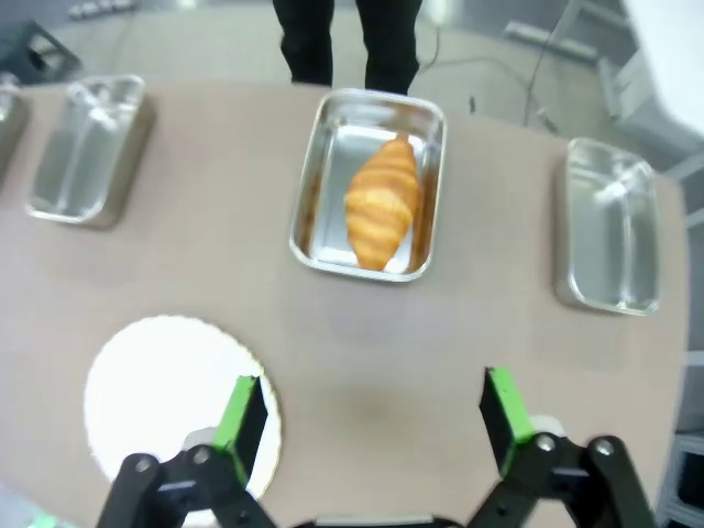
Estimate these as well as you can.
To fit around the container seen at (x=355, y=120), the fingers should spread 0.13 m.
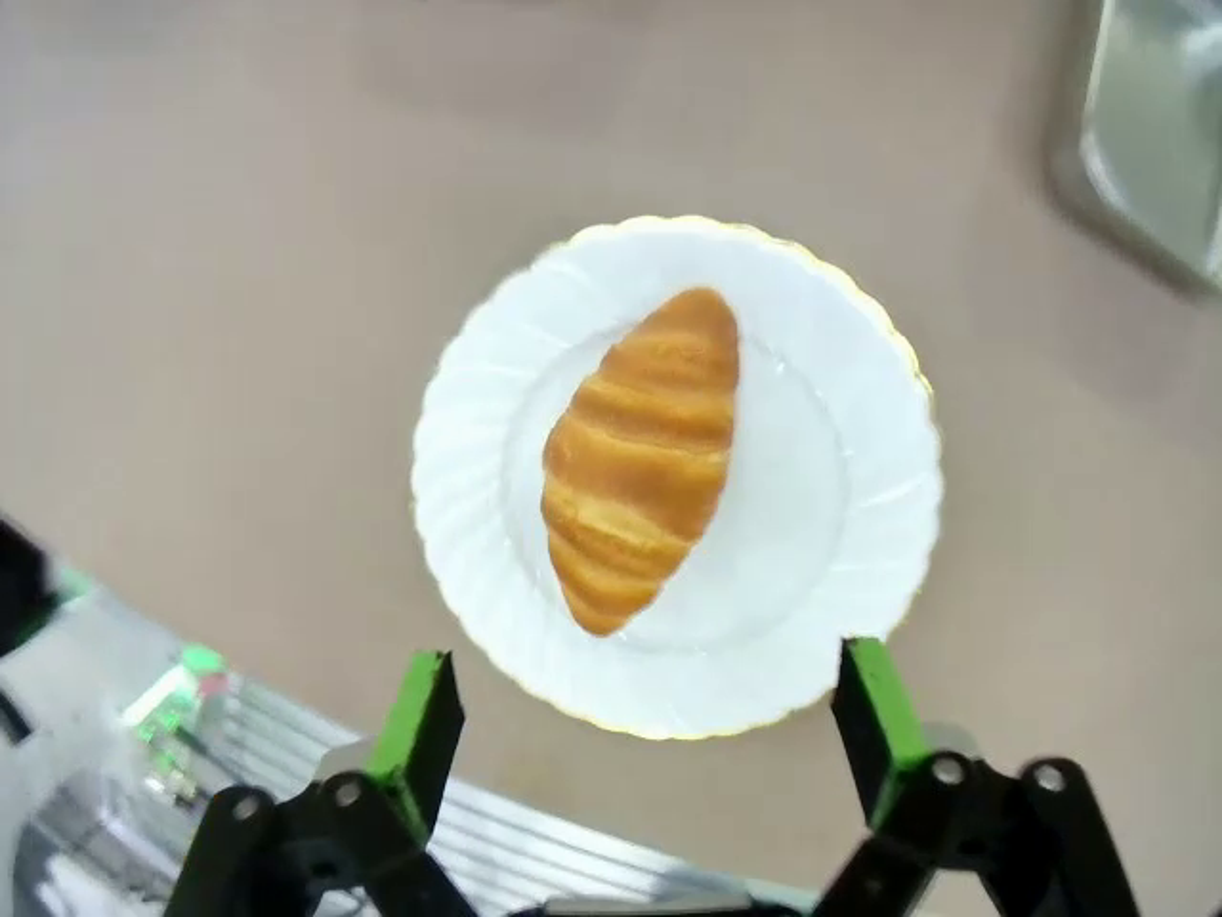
To fit around the bread, the fingers should spread 0.07 m.
